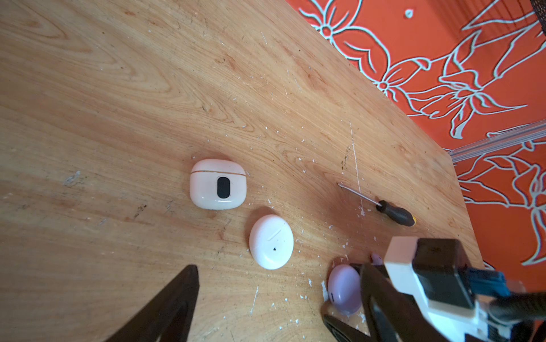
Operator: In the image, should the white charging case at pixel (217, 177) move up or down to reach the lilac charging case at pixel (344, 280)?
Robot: down
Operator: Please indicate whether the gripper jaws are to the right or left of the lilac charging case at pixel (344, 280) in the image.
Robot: left
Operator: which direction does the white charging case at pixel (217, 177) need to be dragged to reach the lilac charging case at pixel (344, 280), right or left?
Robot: right
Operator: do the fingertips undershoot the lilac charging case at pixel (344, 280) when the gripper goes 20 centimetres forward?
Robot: no
